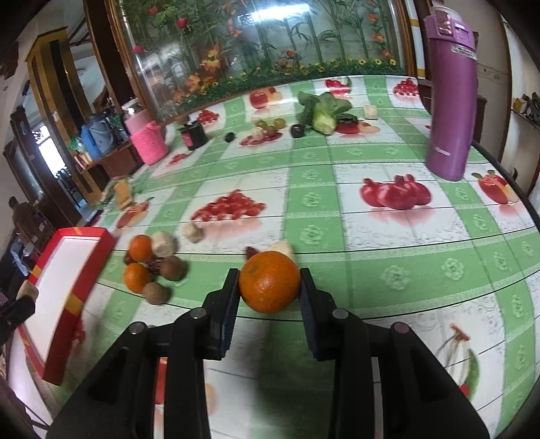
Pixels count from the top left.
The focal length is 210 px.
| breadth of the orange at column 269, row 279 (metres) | 0.032 |
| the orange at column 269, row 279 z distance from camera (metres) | 0.098 |
